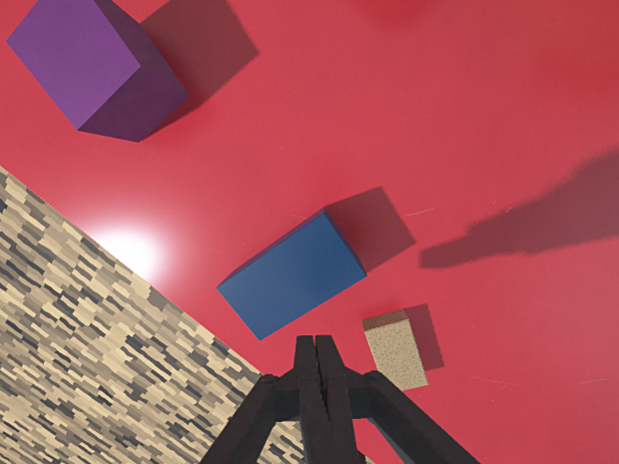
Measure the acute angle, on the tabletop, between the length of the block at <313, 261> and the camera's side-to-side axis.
about 35°

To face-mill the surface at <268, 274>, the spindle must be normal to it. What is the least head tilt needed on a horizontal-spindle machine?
about 90°

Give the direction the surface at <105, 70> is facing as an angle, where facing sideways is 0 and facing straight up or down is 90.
about 90°

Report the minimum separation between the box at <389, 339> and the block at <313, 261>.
about 4 cm

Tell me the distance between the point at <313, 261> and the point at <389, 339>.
about 9 cm

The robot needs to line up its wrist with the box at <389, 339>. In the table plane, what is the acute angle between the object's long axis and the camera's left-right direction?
about 70°

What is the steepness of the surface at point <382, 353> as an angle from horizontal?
about 0°

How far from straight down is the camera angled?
about 11°

